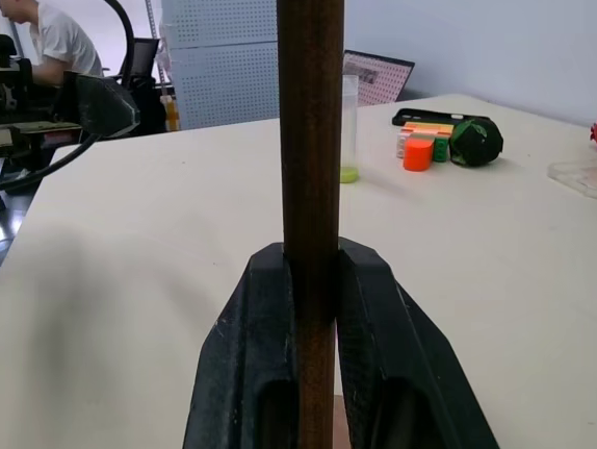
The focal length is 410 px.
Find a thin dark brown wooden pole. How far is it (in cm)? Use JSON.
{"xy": [310, 123], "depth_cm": 7.6}
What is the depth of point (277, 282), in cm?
7.8
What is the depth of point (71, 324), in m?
0.283
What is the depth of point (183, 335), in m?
0.267
